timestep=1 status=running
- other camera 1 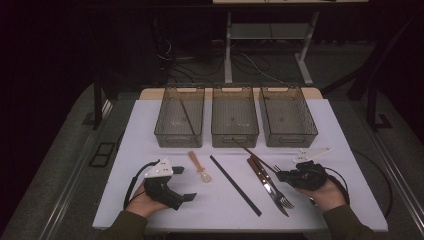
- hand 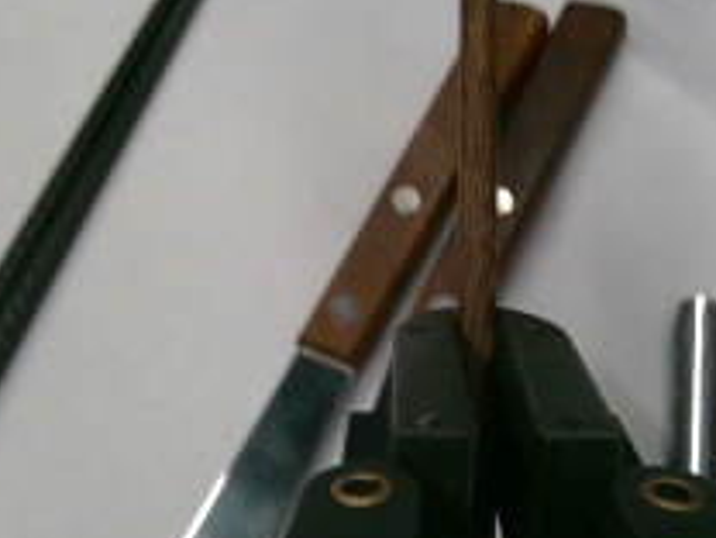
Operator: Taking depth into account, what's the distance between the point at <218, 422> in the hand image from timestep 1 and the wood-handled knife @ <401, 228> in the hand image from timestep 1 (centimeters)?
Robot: 5.4 centimeters
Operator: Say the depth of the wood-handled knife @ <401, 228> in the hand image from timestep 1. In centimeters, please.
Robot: 15.4 centimeters
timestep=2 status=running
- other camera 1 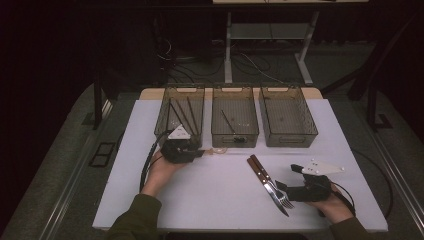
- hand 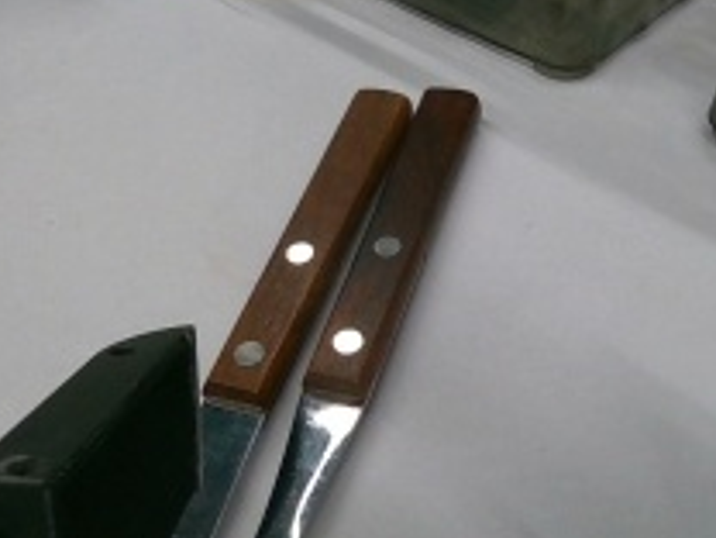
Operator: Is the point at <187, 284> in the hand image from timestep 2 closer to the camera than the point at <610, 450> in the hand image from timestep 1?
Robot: No
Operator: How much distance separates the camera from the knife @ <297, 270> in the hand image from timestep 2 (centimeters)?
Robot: 16.2 centimeters
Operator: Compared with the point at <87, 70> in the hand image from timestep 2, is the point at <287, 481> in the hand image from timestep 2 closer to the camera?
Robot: Yes
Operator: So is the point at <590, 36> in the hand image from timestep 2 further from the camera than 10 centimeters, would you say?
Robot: Yes
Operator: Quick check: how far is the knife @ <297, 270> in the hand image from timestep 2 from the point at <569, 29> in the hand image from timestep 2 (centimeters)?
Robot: 10.7 centimeters
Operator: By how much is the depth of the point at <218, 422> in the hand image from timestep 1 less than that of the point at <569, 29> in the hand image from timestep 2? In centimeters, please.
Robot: 5.7 centimeters
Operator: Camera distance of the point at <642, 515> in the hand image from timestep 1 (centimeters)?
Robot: 6.2 centimeters
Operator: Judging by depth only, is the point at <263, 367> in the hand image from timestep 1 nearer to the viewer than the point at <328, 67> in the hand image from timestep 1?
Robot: Yes
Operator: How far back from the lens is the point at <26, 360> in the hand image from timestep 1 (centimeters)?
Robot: 16.5 centimeters
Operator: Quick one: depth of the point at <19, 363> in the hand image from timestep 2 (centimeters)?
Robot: 16.3 centimeters
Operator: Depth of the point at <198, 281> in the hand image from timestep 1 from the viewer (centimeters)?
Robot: 16.7 centimeters
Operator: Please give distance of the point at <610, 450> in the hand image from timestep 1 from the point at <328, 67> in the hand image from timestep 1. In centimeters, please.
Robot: 14.3 centimeters
